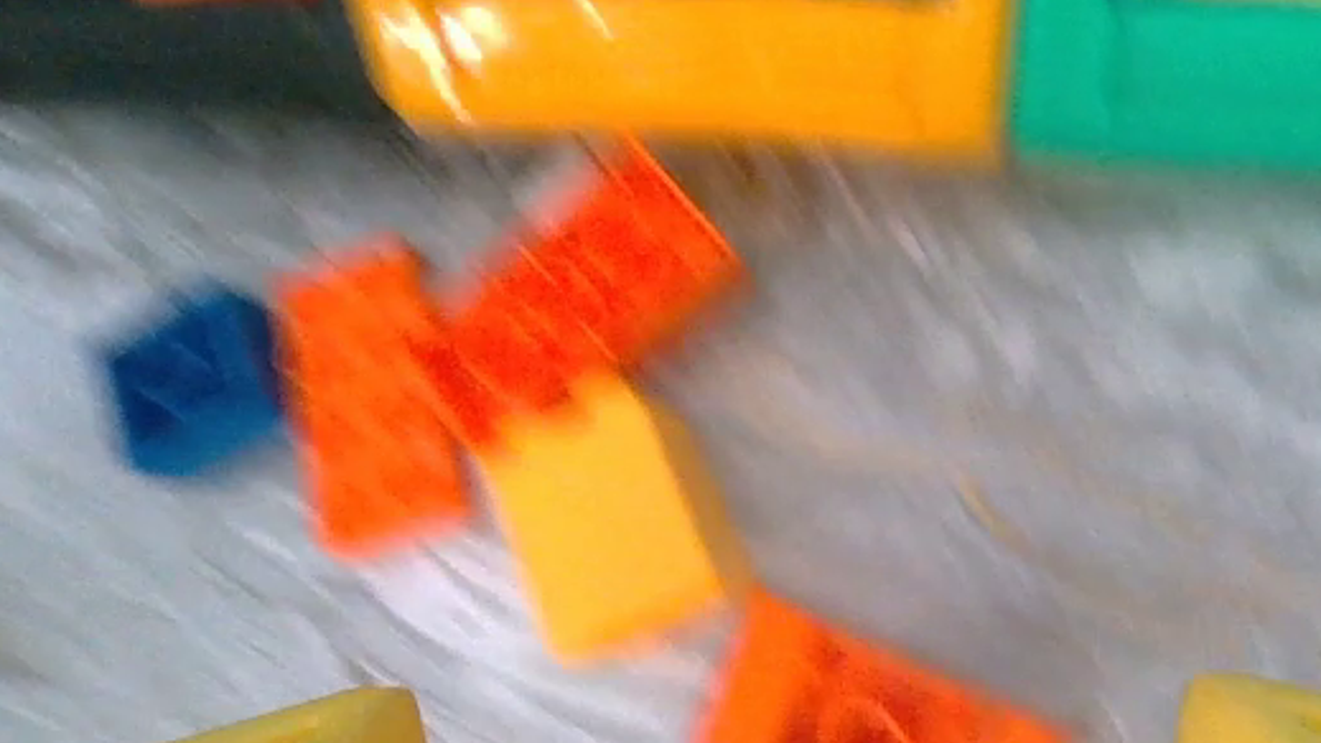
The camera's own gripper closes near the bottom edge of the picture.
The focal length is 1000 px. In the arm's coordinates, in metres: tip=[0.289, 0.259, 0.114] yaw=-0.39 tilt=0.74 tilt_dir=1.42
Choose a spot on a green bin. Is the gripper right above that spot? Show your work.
Green bin: pixel (1296, 100)
Spot straight below the gripper: (901, 687)
Offset right in the image ≈ 0.070 m
Offset up in the image ≈ 0.089 m
Image right, in the arm's axes = (cos(yaw), sin(yaw)) = (cos(-0.39), sin(-0.39)) = (0.925, -0.380)
Image up, in the arm's axes = (-sin(yaw), cos(yaw)) = (0.380, 0.925)
Move = offset right × image right + offset up × image up = 0.070 × (0.925, -0.380) + 0.089 × (0.380, 0.925) = (0.099, 0.056) m
New position = tip + move = (0.289, 0.259) + (0.099, 0.056) = (0.388, 0.315) m
Distance to move = √(0.099² + 0.056²) = 0.114 m
Lined up (within 0.02 m)? 0.114 ≥ 0.02, so no
